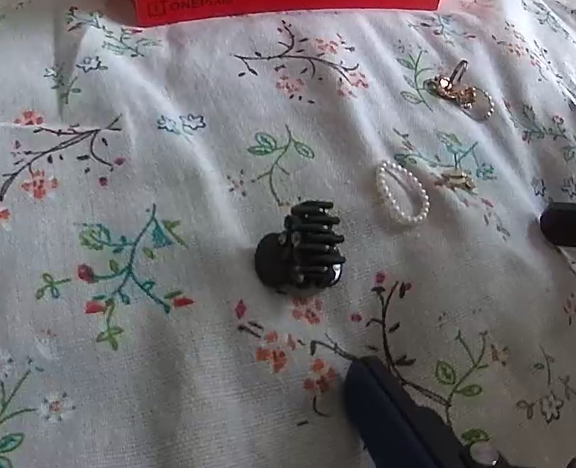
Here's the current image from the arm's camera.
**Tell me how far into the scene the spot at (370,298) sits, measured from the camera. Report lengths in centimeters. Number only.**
12.0

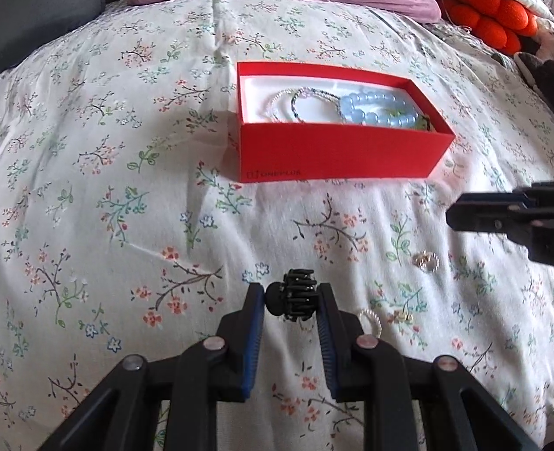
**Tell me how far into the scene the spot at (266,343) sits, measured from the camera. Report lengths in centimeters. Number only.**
14.5

